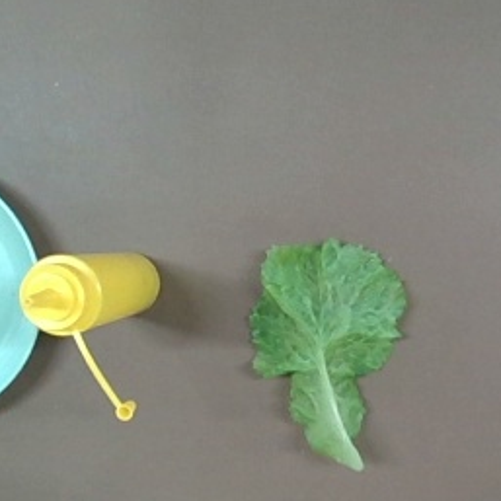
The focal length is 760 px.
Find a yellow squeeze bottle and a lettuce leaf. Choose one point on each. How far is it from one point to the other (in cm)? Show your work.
Yellow squeeze bottle: pixel (75, 293), depth ≈ 42.9 cm
Lettuce leaf: pixel (330, 307), depth ≈ 56.3 cm
Gap across the image ≈ 14.0 cm
Depth gap = 56.3 − 42.9 = 13.4 cm
Straight-line distance = √(gap across the image² + depth gap²) = √(14.0² + 13.4²) = 19.4 cm
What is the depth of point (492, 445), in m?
0.595
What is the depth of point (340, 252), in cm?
56.3
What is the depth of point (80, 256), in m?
0.450
